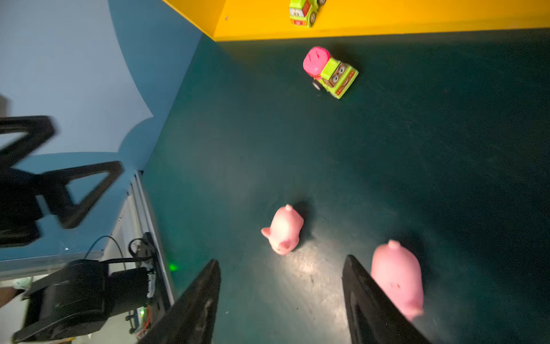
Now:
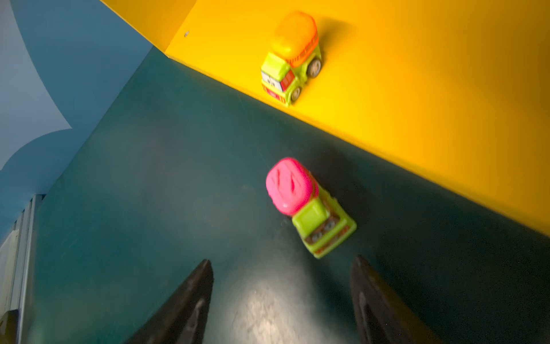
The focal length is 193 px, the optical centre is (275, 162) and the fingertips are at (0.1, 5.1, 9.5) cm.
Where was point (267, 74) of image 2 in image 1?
[293, 8]
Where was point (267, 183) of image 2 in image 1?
[304, 64]
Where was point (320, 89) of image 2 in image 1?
[329, 9]
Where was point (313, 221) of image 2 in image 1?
[332, 68]
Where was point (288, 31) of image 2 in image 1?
out of view
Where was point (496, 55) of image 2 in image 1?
out of view
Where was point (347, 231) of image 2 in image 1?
[353, 75]
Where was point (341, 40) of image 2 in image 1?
out of view
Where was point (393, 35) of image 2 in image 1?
out of view
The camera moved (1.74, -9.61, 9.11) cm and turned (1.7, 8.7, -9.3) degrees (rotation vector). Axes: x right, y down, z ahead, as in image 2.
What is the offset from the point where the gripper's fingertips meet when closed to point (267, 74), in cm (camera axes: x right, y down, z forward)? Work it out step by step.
Same point in image 1: (293, 8)
Lens distortion: small, but non-square pixels can throw off triangulation
Depth by eye ≈ 13.5 cm
Right of the camera ≈ -0.5 cm
Down from the camera ≈ -5.7 cm
Offset = (right, down, depth) − fingertips = (-0.5, -5.7, 13.5) − (0.1, 5.1, 9.5) = (-0.6, -10.8, 4.0) cm
Would the fingertips close on that exact spot? no
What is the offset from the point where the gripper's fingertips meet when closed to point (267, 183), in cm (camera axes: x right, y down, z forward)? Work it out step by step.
Same point in image 1: (304, 64)
Lens distortion: small, but non-square pixels can throw off triangulation
Depth by eye ≈ 10.7 cm
Right of the camera = (x − centre x) × depth / focal length = (267 − 275) × 10.7 / 193 = -0.4 cm
Down from the camera = (y − centre y) × depth / focal length = (183 − 162) × 10.7 / 193 = 1.2 cm
Offset = (right, down, depth) − fingertips = (-0.4, 1.2, 10.7) − (0.1, 5.1, 9.5) = (-0.5, -3.9, 1.2) cm
Would the fingertips close on that exact spot? no
